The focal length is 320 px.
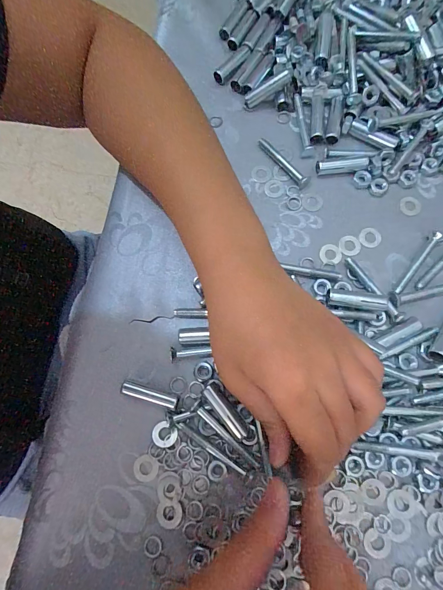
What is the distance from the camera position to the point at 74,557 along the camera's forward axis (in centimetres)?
20.0

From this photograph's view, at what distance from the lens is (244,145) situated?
27.3 cm

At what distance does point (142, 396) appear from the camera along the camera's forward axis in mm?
214

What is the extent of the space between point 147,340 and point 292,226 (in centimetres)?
14.1

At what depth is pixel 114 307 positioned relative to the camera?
241mm

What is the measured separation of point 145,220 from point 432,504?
0.906ft

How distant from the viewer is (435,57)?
0.818ft

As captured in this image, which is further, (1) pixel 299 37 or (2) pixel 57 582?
(1) pixel 299 37

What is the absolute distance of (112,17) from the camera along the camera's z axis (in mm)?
230

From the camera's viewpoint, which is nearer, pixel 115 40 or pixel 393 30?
pixel 115 40

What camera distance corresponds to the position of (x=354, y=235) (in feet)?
0.816

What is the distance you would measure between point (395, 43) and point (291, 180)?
5.16 inches

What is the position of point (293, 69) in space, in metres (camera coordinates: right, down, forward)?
(0.062, -0.193, 0.275)

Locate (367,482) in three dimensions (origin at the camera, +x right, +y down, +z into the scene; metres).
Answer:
(0.093, 0.119, 0.204)

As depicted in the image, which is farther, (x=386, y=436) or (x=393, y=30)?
(x=393, y=30)

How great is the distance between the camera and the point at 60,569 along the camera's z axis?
0.649 ft

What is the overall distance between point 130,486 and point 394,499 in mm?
168

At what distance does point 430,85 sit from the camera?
0.848 ft

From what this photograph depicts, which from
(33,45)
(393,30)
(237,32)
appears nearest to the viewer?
(33,45)

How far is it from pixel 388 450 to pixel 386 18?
32.5 centimetres

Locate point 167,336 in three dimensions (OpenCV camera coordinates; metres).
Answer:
(-0.040, 0.030, 0.234)

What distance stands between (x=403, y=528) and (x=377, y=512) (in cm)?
1.7

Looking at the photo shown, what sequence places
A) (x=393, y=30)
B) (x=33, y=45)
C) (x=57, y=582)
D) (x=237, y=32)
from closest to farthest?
(x=57, y=582) < (x=33, y=45) < (x=393, y=30) < (x=237, y=32)
